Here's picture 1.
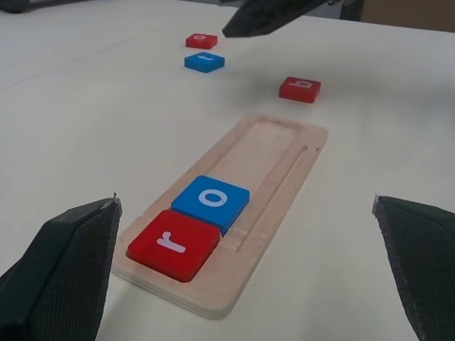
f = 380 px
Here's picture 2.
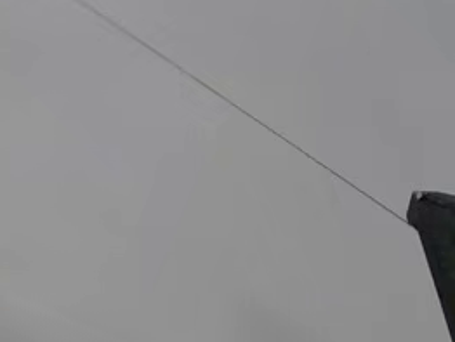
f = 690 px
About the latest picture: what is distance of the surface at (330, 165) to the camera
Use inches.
10.3
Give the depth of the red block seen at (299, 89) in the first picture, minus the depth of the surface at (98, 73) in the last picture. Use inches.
3.4
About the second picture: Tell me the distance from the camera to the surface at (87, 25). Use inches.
9.9
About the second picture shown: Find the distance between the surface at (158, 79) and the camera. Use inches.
9.9
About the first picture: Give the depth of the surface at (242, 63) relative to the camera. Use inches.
15.8
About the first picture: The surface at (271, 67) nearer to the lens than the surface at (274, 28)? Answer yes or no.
No
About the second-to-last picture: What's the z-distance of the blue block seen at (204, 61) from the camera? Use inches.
15.1
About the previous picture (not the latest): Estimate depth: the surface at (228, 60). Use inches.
16.1
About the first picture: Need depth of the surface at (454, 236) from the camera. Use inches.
2.9
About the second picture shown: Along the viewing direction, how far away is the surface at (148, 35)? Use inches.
10.2
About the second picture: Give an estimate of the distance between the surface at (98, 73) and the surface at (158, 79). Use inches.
0.9
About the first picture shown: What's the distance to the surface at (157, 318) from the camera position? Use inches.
5.5
